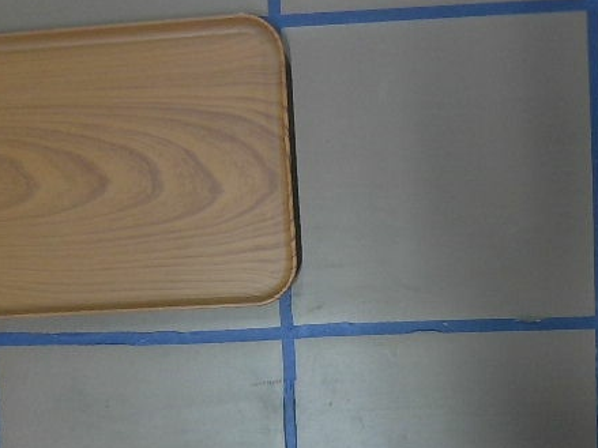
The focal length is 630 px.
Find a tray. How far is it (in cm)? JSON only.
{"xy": [105, 166], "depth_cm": 49.3}
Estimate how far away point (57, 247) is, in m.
0.498
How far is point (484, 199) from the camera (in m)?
0.482
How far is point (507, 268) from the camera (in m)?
0.482
